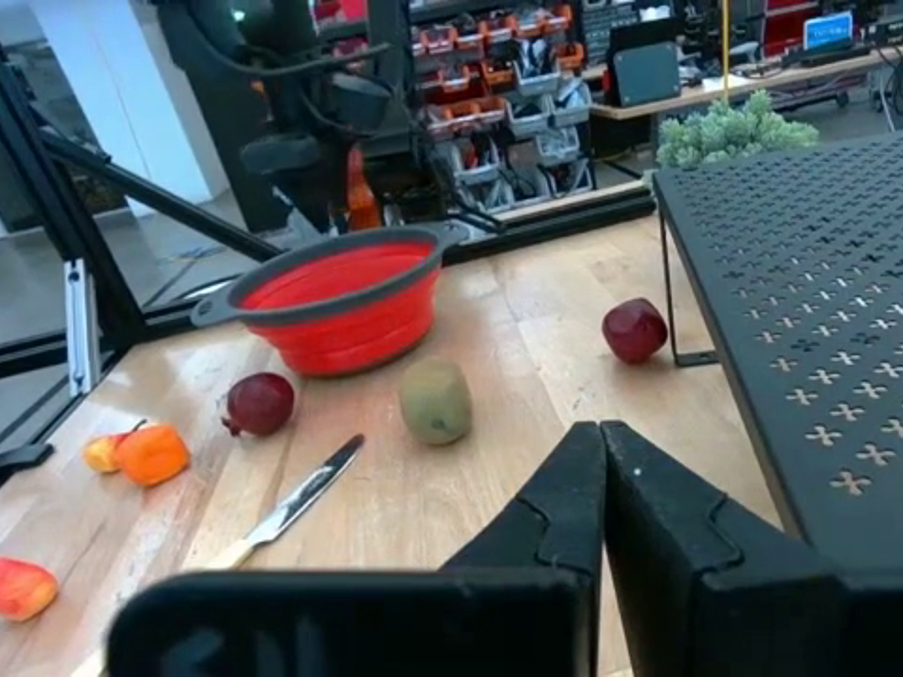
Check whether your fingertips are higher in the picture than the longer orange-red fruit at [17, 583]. Yes
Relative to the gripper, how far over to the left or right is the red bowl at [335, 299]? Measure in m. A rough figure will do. Left by 0.16m
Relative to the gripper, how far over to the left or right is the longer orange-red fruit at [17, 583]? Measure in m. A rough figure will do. Left by 0.29m
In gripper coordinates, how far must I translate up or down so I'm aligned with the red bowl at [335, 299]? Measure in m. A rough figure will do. Down by 0.07m
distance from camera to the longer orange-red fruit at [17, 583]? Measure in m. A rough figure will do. 0.32m
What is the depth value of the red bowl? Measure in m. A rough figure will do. 0.46m
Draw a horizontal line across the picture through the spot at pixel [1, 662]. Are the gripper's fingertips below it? No
